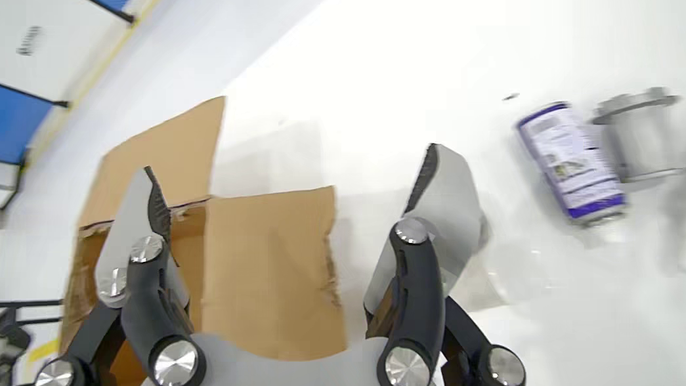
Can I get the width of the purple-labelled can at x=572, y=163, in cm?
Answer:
Edge to edge, the purple-labelled can at x=572, y=163 spans 4.7 centimetres.
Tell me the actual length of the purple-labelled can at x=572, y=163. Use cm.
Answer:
The estimated length of the purple-labelled can at x=572, y=163 is 9.5 centimetres.
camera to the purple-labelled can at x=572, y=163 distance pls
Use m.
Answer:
From where the picture was taken, the purple-labelled can at x=572, y=163 is about 0.228 metres away.
